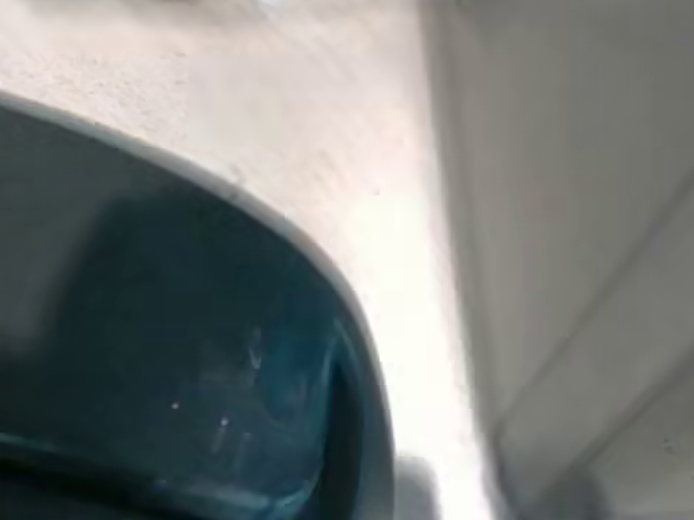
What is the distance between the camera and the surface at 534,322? 24.4 cm
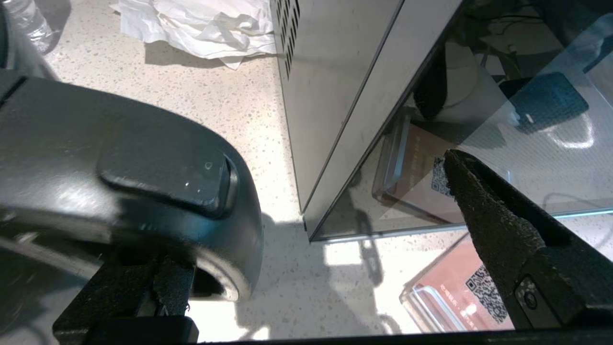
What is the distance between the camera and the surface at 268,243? 27.1 cm
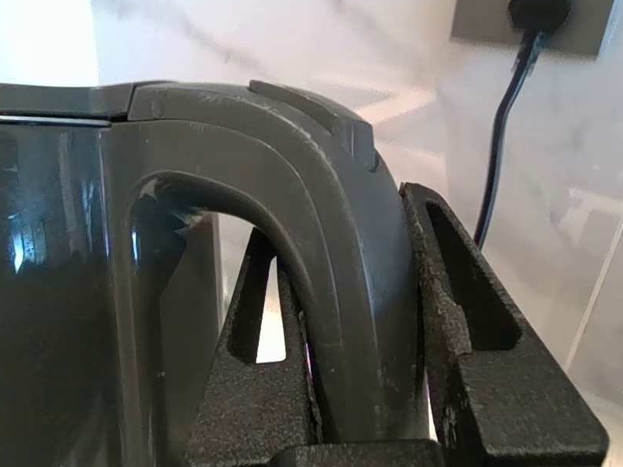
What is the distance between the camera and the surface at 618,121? 27.2 cm
